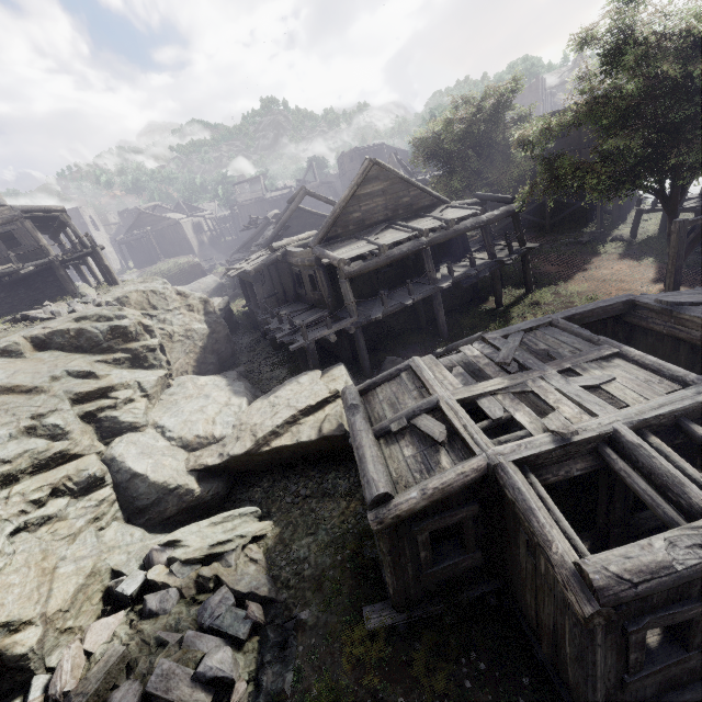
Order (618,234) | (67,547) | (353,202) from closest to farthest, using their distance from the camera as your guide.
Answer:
(67,547), (353,202), (618,234)

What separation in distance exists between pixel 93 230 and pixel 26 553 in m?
72.7

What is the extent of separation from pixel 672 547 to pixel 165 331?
59.6 ft

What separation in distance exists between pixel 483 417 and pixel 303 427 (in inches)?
221

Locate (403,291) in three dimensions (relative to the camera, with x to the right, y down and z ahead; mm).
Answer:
(2593, -2975, 17469)

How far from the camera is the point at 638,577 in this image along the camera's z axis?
171 inches

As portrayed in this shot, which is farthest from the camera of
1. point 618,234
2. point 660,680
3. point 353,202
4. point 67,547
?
point 618,234

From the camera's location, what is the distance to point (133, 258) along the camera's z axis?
55.4m

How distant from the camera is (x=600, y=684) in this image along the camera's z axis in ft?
16.2

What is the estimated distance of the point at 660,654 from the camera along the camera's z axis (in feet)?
16.8

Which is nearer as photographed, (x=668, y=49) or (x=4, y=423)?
(x=4, y=423)

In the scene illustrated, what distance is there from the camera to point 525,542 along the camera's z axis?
5.76 m

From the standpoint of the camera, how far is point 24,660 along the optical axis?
6.68 metres

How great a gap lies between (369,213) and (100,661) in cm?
1771

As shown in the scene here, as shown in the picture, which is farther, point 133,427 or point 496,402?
point 133,427

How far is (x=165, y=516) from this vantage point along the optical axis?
33.8 feet

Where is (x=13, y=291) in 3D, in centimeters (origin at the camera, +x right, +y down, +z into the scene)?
(-1965, -348, 2045)

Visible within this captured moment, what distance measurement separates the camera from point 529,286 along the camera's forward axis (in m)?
20.4

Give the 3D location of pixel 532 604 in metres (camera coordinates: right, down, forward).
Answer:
(3.11, 4.35, 6.01)

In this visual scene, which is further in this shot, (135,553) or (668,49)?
(668,49)

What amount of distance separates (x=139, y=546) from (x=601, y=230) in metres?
30.2

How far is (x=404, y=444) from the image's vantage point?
7.86m

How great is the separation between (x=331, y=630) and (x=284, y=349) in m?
15.4
